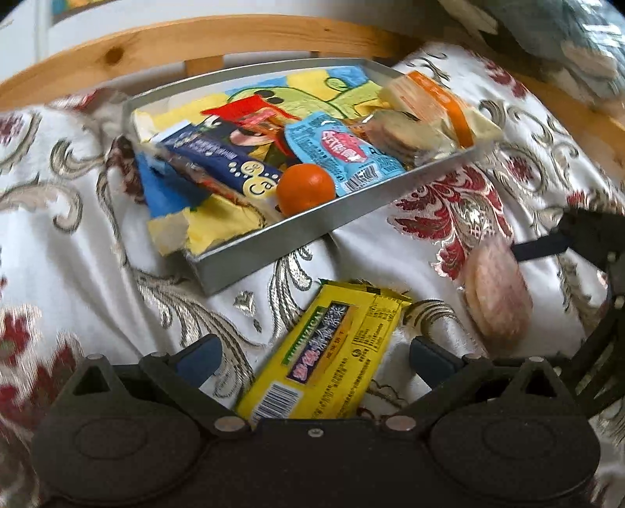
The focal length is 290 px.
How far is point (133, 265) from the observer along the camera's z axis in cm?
14.9

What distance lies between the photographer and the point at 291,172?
0.164 meters

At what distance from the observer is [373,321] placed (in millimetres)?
145

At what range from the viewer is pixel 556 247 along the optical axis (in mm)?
175

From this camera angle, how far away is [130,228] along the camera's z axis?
0.541ft

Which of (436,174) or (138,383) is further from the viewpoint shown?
(436,174)

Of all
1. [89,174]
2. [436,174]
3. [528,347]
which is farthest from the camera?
[436,174]

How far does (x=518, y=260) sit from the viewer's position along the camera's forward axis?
20.5 centimetres

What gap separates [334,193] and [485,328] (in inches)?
5.14

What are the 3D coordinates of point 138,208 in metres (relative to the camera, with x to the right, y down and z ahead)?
(-0.130, -0.045, 0.182)

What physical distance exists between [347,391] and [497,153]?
352 mm

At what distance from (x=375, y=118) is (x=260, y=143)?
101mm

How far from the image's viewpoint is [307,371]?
0.137 m

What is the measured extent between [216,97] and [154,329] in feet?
0.919

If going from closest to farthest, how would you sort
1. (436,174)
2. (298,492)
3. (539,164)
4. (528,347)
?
(298,492) → (528,347) → (436,174) → (539,164)

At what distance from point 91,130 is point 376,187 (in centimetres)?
22.1

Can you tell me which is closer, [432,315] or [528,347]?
[432,315]

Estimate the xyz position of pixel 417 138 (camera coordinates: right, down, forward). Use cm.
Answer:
(7.8, -10.1, 19.9)

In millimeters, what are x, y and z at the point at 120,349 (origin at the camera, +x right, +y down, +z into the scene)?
(-82, 34, 99)

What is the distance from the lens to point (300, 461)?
48 mm

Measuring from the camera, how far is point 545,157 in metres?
0.268

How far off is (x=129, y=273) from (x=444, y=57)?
1.630 ft

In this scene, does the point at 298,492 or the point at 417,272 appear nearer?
the point at 298,492
